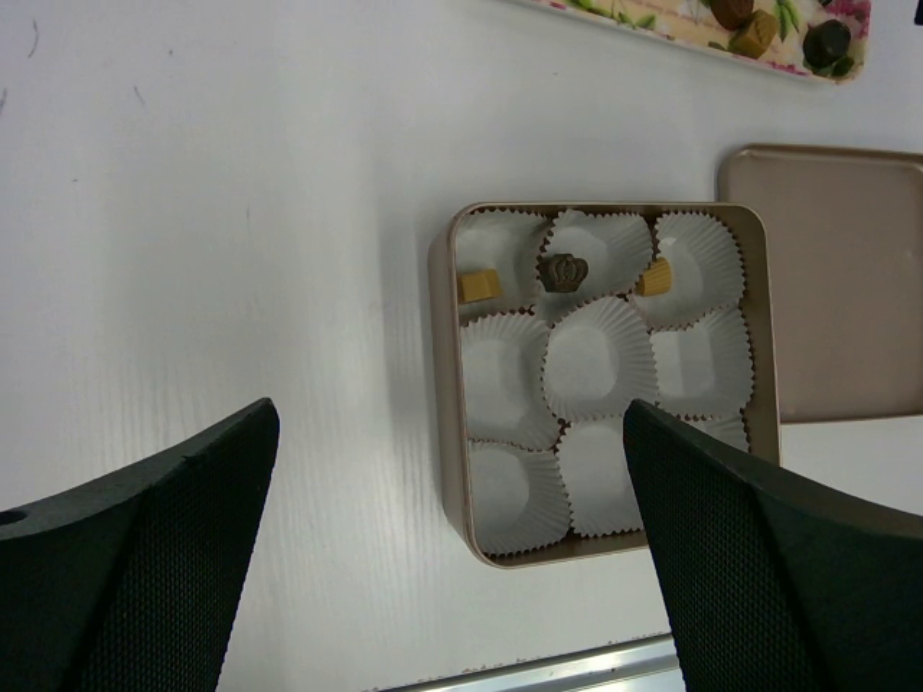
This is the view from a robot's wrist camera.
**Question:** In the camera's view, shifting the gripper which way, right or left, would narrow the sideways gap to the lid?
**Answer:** Right.

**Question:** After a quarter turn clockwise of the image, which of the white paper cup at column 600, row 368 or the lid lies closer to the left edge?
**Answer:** The white paper cup.

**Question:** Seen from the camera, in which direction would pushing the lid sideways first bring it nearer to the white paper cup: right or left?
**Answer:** Left.

